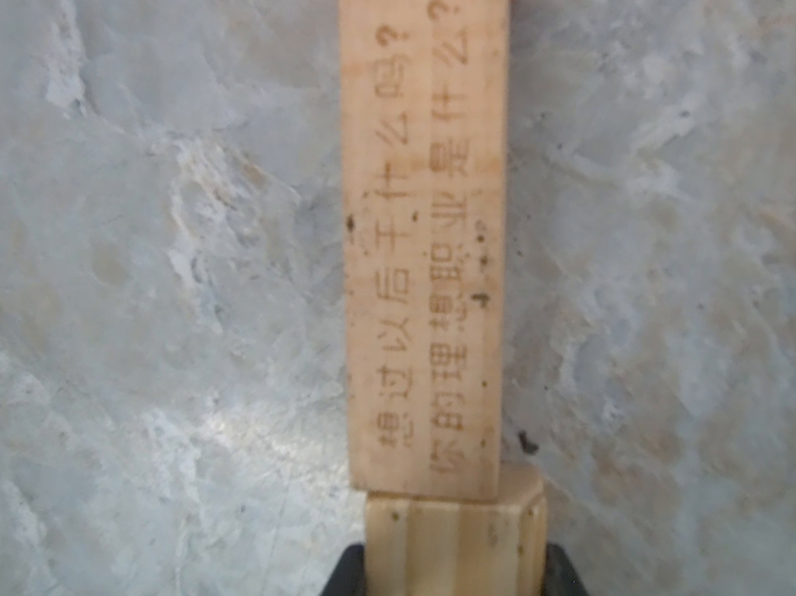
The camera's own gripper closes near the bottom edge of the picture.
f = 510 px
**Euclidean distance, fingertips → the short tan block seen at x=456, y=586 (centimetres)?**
1.2 cm

